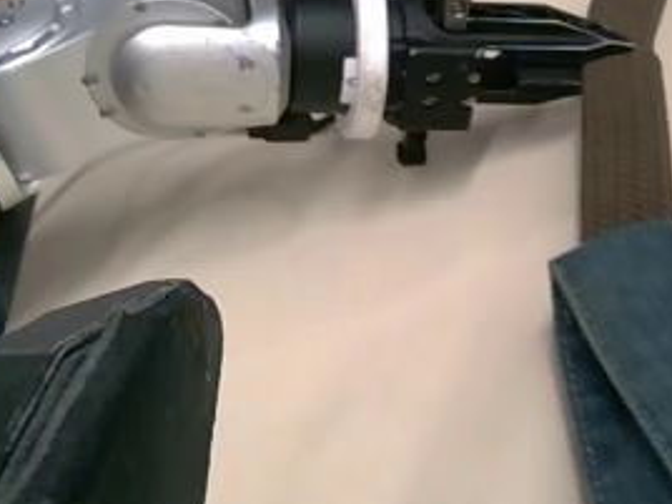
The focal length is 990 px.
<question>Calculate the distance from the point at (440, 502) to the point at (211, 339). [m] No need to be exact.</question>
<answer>0.19m</answer>
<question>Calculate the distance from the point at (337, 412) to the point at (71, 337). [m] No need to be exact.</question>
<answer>0.24m</answer>
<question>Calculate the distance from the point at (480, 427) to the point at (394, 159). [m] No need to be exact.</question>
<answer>0.16m</answer>
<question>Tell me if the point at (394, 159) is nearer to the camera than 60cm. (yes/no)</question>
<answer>yes</answer>
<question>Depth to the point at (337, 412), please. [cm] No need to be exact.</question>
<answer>32cm</answer>
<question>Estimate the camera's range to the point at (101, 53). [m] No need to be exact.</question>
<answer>0.34m</answer>
